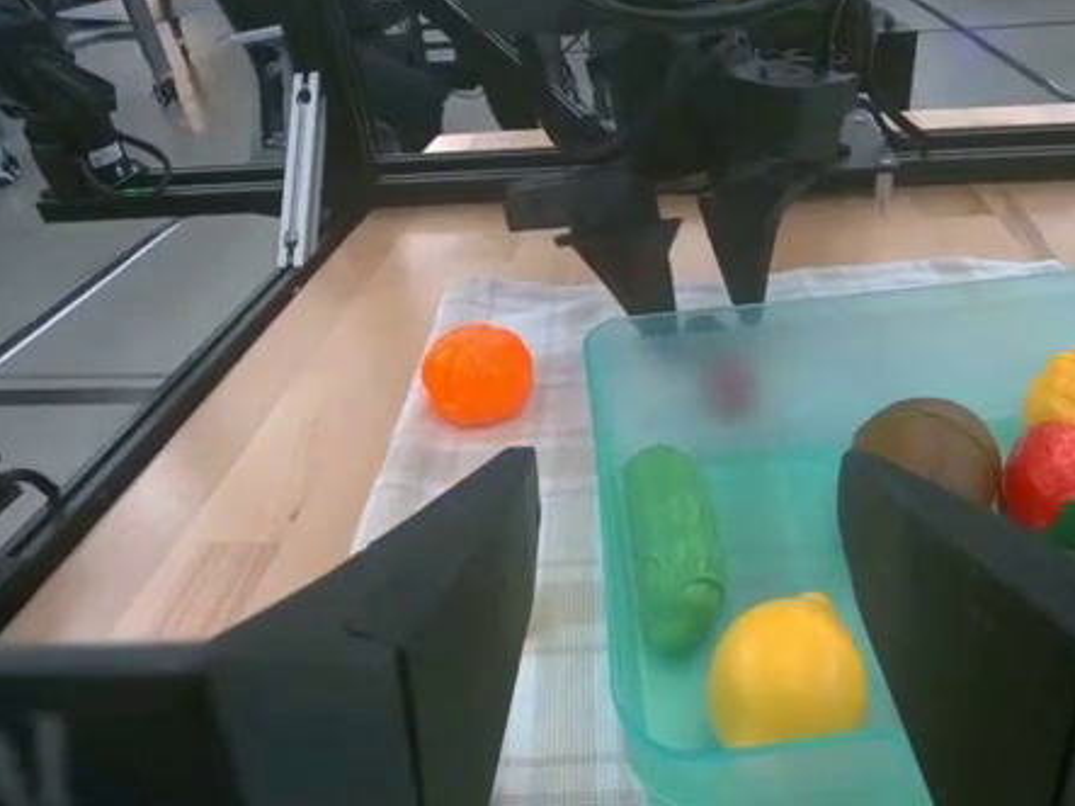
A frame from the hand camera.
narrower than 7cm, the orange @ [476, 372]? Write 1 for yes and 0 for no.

1

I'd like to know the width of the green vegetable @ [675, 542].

3.0cm.

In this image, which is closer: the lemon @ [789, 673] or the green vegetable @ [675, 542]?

The lemon.

